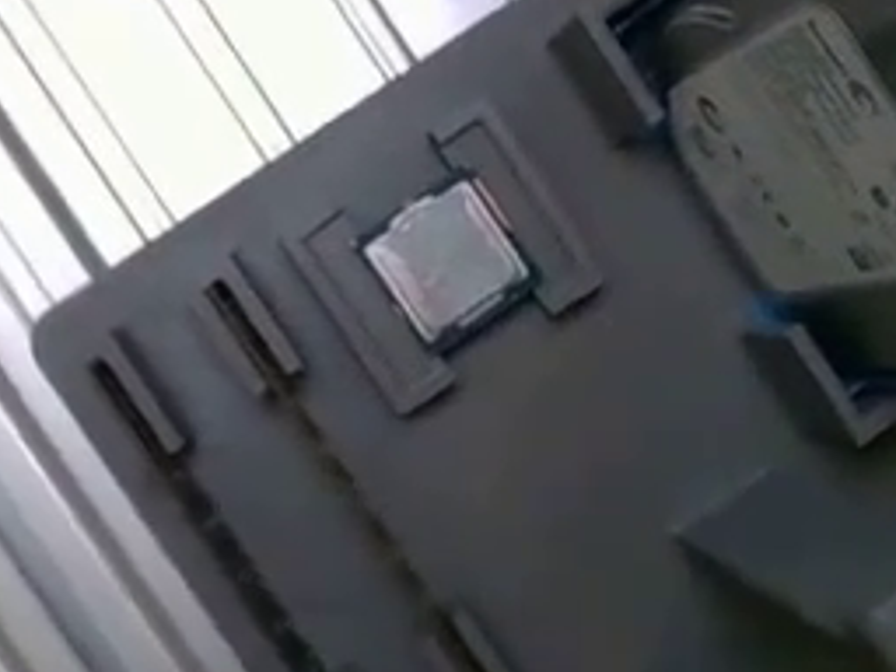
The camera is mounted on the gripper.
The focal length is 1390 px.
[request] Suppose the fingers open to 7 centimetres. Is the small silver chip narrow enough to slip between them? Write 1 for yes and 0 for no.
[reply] 1
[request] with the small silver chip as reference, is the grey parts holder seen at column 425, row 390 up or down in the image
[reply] down
